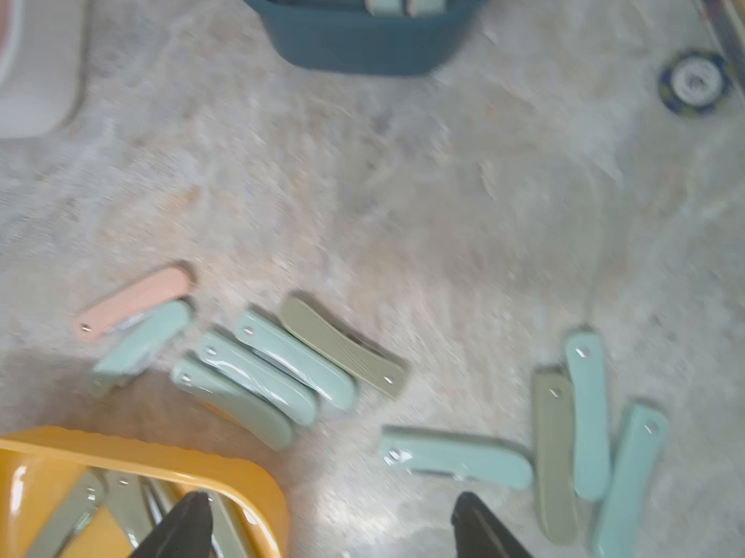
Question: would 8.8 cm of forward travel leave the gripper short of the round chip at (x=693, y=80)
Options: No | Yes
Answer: Yes

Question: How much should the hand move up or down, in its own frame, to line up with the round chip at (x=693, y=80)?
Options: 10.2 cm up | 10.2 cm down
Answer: 10.2 cm up

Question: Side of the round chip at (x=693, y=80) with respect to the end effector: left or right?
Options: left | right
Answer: right

